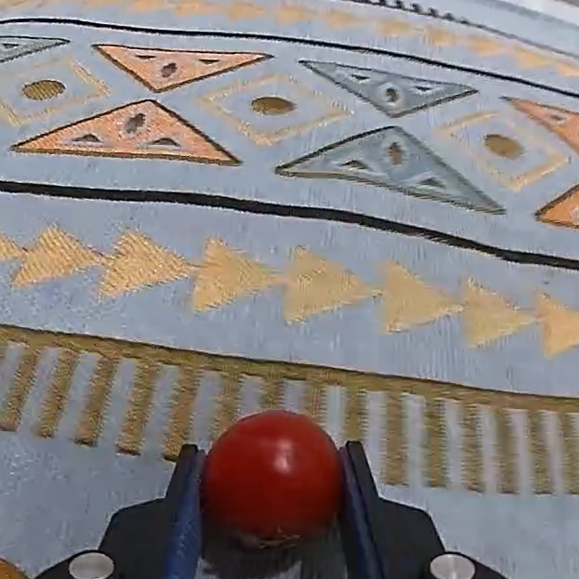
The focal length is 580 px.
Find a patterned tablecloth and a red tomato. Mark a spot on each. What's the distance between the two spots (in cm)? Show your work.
Patterned tablecloth: pixel (176, 190), depth ≈ 18.6 cm
Red tomato: pixel (273, 488), depth ≈ 9.8 cm
Difference in the image plane ≈ 7.9 cm
Depth difference = 18.6 - 9.8 = 8.8 cm
Distance = √(difference in the image plane² + depth difference²) = √(7.9² + 8.8²) = 11.8 cm
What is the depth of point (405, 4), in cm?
31.3
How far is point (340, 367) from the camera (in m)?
0.15
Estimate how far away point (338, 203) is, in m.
0.19
